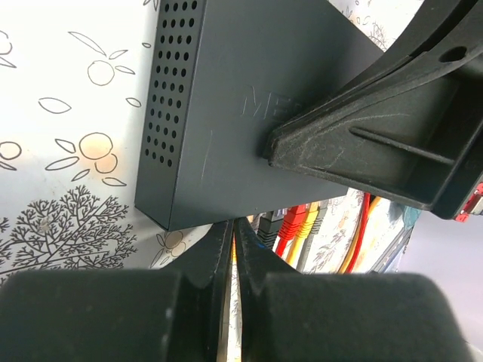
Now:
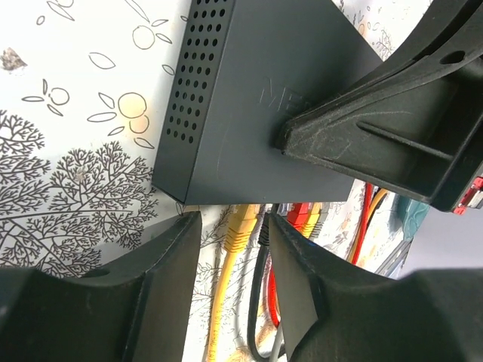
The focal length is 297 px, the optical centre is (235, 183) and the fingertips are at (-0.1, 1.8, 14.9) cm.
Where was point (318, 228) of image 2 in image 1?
[317, 224]
